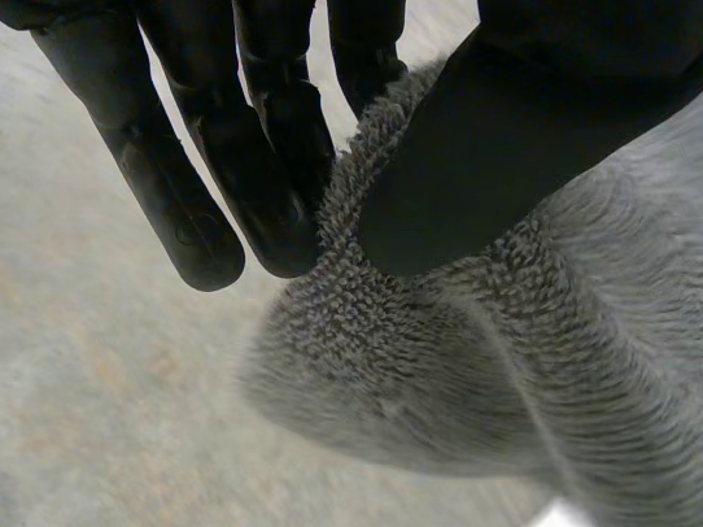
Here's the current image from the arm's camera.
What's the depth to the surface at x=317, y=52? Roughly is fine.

Approx. 698mm

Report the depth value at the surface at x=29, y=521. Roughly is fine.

Approx. 509mm

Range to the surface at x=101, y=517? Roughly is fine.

Approx. 524mm

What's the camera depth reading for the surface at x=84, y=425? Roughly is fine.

Approx. 539mm

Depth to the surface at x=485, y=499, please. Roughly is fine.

Approx. 612mm

